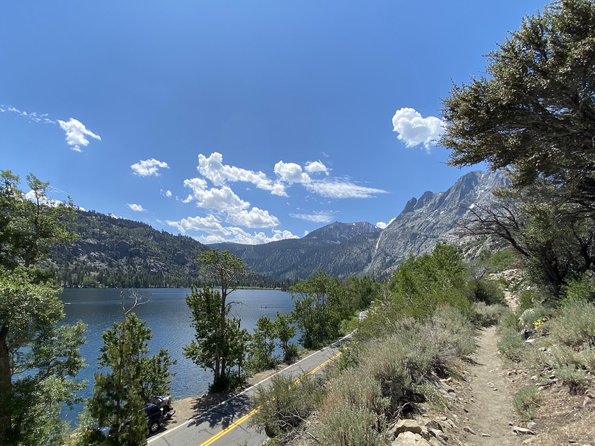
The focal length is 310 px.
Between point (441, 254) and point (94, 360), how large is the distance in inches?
1652

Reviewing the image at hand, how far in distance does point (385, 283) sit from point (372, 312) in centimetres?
2825

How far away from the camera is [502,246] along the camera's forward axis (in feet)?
69.8

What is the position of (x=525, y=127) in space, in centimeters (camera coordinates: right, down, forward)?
(554, -230, 867)

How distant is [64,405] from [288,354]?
21.9m

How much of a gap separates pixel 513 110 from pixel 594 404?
6.46 metres

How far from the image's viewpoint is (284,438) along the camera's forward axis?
7662 mm

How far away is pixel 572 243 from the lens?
1682 centimetres

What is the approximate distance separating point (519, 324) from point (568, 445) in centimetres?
1088

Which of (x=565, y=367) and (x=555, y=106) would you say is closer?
(x=565, y=367)

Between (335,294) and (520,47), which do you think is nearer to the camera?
(520,47)

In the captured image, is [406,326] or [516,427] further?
[406,326]

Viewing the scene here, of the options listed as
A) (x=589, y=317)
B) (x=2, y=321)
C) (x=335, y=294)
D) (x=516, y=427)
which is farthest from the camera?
(x=335, y=294)

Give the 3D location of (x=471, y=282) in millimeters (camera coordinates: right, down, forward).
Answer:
(16374, 5947, 31893)

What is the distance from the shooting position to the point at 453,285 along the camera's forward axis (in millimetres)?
27628

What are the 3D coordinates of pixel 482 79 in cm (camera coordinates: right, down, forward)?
(464, -362, 894)

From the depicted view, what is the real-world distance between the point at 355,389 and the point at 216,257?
17.1 metres

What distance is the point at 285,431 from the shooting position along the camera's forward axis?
8.34 metres

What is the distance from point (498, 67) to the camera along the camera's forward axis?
333 inches

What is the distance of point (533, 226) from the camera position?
17.5m

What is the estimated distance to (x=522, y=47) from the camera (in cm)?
843

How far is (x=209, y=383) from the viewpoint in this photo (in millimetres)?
24275

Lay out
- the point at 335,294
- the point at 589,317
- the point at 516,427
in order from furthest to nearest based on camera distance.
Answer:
the point at 335,294, the point at 589,317, the point at 516,427
